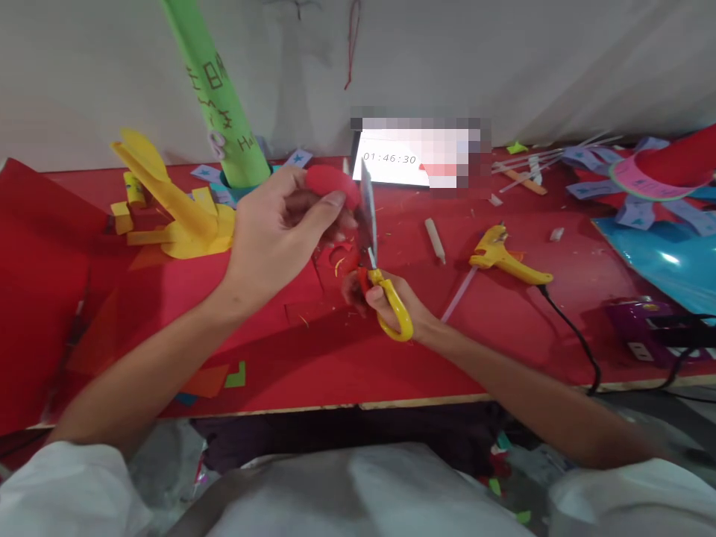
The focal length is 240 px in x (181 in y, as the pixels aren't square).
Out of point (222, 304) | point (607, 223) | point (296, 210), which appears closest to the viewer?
point (222, 304)

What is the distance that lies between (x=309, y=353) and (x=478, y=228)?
0.39 meters

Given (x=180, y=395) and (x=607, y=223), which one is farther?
(x=607, y=223)

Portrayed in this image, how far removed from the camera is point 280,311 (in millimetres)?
324

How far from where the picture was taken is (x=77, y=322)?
0.902 ft

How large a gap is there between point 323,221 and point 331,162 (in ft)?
1.21

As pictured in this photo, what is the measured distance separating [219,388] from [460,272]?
40.1 cm

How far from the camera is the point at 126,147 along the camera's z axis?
17.4 cm

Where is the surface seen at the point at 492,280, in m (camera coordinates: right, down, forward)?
(0.200, 0.025, 0.398)

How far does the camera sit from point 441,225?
435mm

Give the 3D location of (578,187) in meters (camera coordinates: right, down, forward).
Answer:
(0.368, -0.182, 0.471)

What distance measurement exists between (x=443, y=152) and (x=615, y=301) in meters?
0.48

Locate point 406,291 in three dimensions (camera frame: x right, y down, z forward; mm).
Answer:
(51, 33, 272)

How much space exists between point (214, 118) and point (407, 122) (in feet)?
0.96

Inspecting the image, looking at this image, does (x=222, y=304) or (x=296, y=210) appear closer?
(x=222, y=304)

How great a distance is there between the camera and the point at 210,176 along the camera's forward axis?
0.42 metres

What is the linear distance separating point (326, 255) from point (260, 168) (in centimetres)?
19.8

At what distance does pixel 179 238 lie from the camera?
34.9 cm

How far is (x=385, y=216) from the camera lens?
429 mm

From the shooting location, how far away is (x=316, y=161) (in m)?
0.46

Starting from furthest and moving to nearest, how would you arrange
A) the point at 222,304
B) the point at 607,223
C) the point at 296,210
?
the point at 607,223, the point at 296,210, the point at 222,304

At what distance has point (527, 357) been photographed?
0.35m

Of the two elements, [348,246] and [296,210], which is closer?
[296,210]
